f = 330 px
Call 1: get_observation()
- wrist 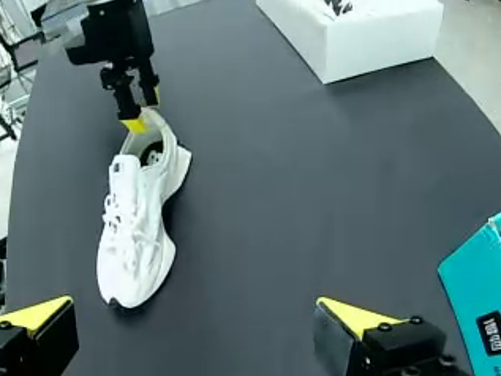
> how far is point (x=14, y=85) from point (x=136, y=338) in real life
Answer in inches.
79.6 inches
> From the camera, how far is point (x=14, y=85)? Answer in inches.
65.2 inches
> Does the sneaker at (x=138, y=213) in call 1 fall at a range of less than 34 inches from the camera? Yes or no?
yes
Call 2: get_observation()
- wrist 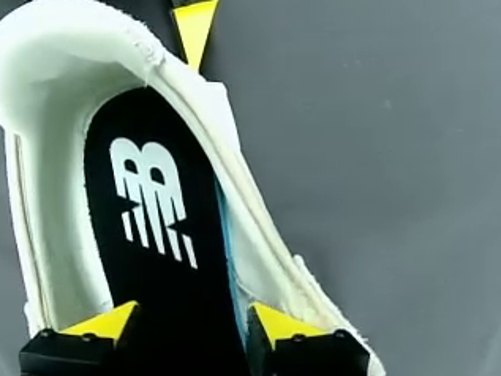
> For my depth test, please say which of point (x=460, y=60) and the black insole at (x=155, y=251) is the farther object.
point (x=460, y=60)
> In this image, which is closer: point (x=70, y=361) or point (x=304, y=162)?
point (x=70, y=361)
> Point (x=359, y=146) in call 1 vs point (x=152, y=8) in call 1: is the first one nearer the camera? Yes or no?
yes
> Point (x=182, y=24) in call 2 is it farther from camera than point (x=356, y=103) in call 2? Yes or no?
no
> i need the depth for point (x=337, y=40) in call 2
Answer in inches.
7.0 inches
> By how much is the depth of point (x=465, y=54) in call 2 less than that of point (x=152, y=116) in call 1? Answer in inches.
10.9 inches
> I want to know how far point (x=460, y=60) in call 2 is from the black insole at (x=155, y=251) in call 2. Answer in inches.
8.8 inches
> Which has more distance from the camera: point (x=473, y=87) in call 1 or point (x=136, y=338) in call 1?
point (x=473, y=87) in call 1
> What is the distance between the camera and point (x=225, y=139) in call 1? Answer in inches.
22.6 inches
